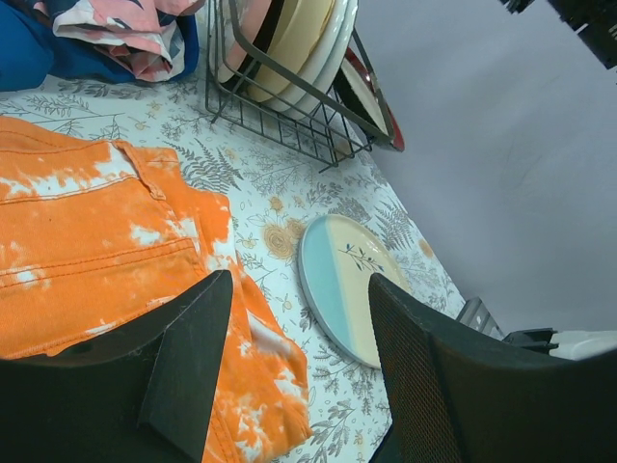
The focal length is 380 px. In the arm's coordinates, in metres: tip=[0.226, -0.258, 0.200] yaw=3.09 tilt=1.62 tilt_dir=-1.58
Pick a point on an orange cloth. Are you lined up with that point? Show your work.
Orange cloth: pixel (106, 233)
Spot straight below the gripper: (121, 403)
Gap right in the image ≈ -0.058 m
Gap up in the image ≈ 0.088 m
Image right, in the arm's axes = (cos(yaw), sin(yaw)) = (cos(3.09), sin(3.09)) = (-0.999, 0.052)
Image up, in the arm's axes = (-sin(yaw), cos(yaw)) = (-0.052, -0.999)
Move = gap right * image right + gap up * image up = -0.058 * (-0.999, 0.052) + 0.088 * (-0.052, -0.999) = (0.053, -0.091) m
Goal = tip + move = (0.226, -0.258) + (0.053, -0.091) = (0.279, -0.349) m
Length of the move = sqrt(0.053^2 + (-0.091)^2) = 0.105 m
Lined up (within 0.02 m)? 0.105 >= 0.02, so no
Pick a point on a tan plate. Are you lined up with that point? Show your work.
Tan plate: pixel (303, 21)
Spot straight below the gripper: (121, 403)
Gap right in the image ≈ 0.012 m
Gap up in the image ≈ 0.367 m
Image right, in the arm's axes = (cos(yaw), sin(yaw)) = (cos(3.09), sin(3.09)) = (-0.999, 0.052)
Image up, in the arm's axes = (-sin(yaw), cos(yaw)) = (-0.052, -0.999)
Move = gap right * image right + gap up * image up = 0.012 * (-0.999, 0.052) + 0.367 * (-0.052, -0.999) = (-0.031, -0.366) m
Goal = tip + move = (0.226, -0.258) + (-0.031, -0.366) = (0.195, -0.624) m
Length of the move = sqrt((-0.031)^2 + (-0.366)^2) = 0.367 m
Lined up (within 0.02 m)? 0.367 >= 0.02, so no
